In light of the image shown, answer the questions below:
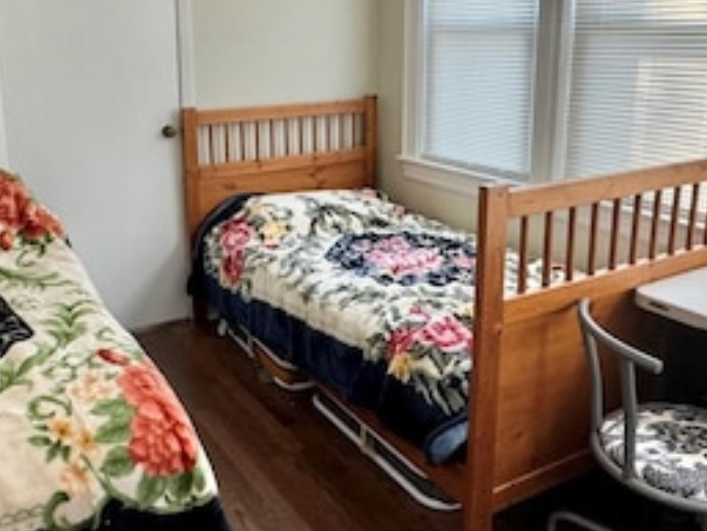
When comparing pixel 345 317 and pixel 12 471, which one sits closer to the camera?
pixel 12 471

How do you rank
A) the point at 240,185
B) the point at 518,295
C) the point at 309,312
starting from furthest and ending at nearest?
the point at 240,185 → the point at 309,312 → the point at 518,295

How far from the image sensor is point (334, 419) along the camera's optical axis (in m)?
2.53

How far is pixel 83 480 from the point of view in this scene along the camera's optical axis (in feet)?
4.37

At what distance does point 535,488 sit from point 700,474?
43 cm

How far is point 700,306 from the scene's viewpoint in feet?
5.90

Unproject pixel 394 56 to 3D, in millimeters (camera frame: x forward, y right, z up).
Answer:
(3462, 186, 1052)

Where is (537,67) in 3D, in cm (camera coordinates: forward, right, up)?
(278, 70, 79)

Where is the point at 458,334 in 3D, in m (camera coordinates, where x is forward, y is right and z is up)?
(2.07, 0.28, -0.18)

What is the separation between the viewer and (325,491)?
88.5 inches

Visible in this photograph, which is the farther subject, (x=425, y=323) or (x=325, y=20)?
(x=325, y=20)

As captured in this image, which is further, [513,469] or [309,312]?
[309,312]

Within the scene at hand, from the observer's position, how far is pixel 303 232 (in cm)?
300

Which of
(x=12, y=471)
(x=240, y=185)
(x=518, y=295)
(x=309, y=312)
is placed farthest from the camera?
(x=240, y=185)

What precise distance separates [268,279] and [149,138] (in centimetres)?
91

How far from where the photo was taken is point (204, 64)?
3074 mm

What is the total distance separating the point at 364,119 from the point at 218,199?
908 millimetres

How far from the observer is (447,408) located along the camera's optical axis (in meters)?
1.90

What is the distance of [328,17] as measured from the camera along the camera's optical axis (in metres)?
3.37

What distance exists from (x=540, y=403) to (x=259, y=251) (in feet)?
4.39

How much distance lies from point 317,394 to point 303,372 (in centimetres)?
12

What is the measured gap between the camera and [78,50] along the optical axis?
274 cm

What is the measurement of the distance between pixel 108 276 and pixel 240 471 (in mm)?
1228
